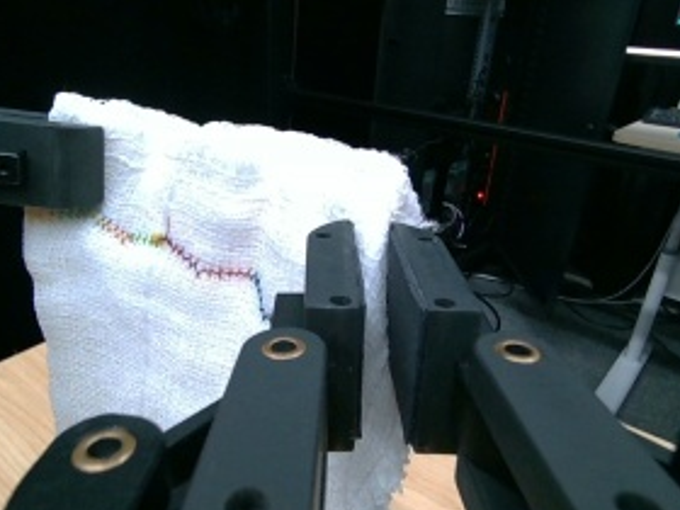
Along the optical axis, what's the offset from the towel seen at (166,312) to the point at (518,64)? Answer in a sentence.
Compared with the towel seen at (166,312), the point at (518,64) is farther from the lens by 5.7 ft.
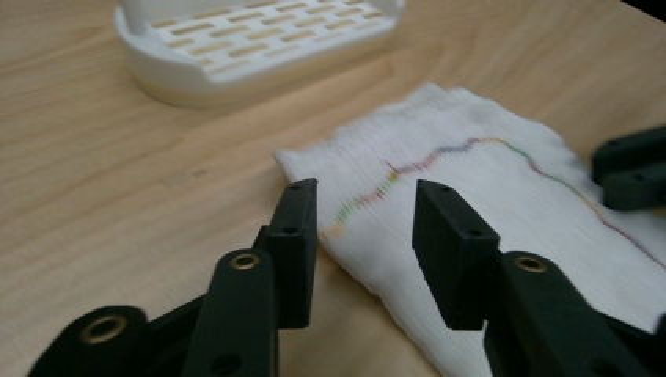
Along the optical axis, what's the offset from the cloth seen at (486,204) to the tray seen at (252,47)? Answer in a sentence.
Compared with the cloth seen at (486,204), the tray seen at (252,47) is farther from the lens by 0.1 ft.
